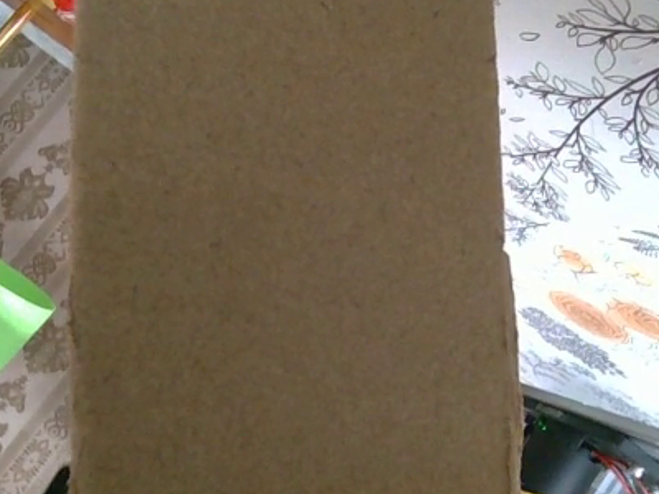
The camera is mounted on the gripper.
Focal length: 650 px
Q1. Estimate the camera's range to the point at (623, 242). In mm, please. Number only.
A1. 201

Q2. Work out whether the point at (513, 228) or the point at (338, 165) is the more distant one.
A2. point at (513, 228)

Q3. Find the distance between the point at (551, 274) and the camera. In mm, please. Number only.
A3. 271

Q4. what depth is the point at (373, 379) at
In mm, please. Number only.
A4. 61

